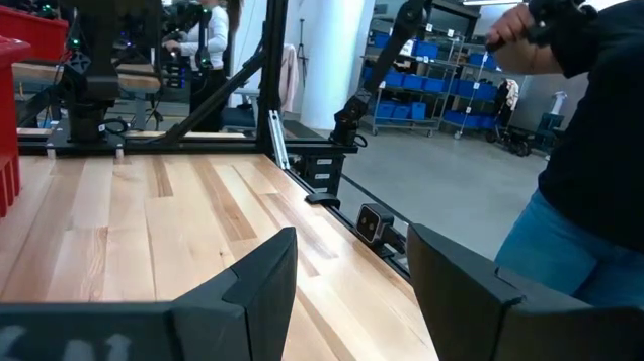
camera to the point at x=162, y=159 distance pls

About 67.9 cm.

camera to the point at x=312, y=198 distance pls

About 59.4 cm.

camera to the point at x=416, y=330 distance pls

About 33.3 cm.

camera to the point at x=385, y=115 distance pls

About 491.5 cm.

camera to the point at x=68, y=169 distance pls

About 56.9 cm.

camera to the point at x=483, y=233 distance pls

About 264.1 cm.

